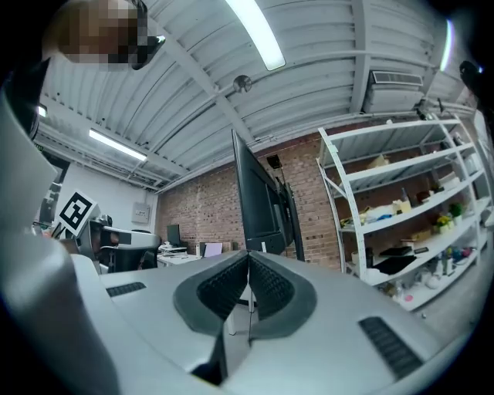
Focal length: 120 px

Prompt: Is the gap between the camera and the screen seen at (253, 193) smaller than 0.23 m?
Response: no

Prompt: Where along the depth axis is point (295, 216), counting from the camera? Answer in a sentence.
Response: It's about 0.84 m away.

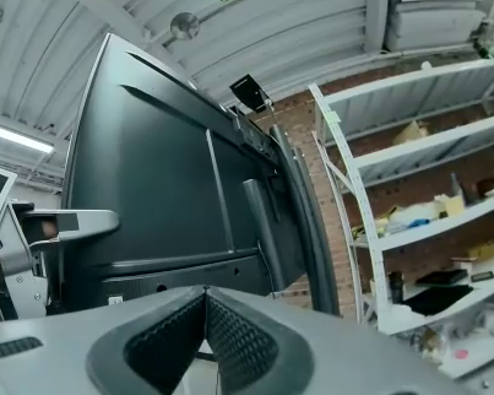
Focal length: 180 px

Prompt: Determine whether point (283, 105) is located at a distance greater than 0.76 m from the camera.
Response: yes

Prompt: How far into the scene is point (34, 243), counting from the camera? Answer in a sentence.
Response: I'd say 0.10 m.

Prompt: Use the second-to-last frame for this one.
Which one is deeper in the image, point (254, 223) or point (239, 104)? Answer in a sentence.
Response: Point (239, 104) is further away.

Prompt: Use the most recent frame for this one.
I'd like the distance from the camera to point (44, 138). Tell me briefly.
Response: 1.53 m or so.

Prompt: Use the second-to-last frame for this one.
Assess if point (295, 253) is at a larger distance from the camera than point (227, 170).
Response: no

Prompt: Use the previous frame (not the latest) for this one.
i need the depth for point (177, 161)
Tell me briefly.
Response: Looks like 2.63 m.

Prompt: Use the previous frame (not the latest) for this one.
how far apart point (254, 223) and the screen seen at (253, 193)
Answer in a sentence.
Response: They're about 0.14 m apart.

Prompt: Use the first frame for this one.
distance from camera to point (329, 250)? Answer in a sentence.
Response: That's 1.18 m.

